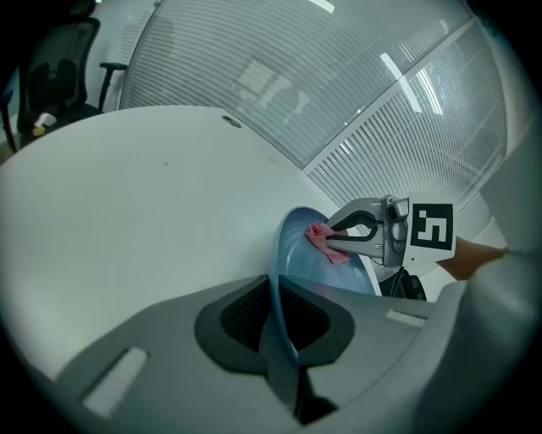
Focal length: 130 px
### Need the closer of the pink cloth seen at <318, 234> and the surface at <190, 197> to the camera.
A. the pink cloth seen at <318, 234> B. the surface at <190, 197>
B. the surface at <190, 197>

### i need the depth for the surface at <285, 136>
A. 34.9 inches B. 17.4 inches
B. 17.4 inches

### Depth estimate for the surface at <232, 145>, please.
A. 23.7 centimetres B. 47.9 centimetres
A. 23.7 centimetres

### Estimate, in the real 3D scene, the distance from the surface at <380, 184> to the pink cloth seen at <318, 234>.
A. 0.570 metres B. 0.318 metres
A. 0.570 metres

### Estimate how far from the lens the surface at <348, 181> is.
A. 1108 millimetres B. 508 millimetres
B. 508 millimetres

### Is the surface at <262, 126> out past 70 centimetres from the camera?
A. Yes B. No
B. No

